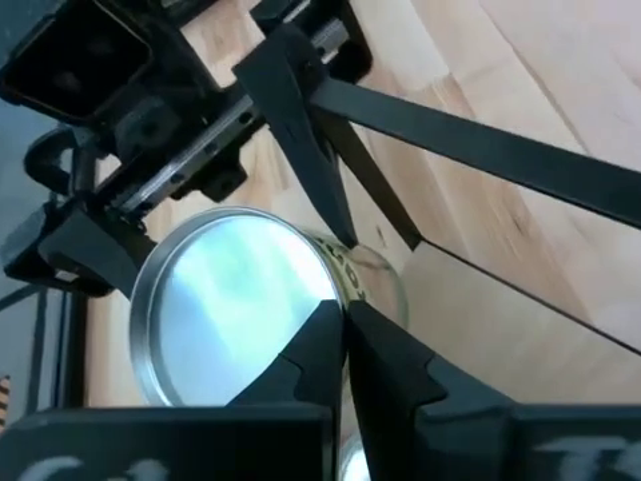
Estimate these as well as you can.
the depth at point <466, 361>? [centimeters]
approximately 21.6 cm
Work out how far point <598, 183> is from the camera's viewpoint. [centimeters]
approximately 8.7 cm
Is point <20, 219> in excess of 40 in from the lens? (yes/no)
yes
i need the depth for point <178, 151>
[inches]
approximately 7.5 in
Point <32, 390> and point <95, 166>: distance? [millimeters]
approximately 1696 mm
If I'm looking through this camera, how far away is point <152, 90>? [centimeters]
approximately 17.6 cm
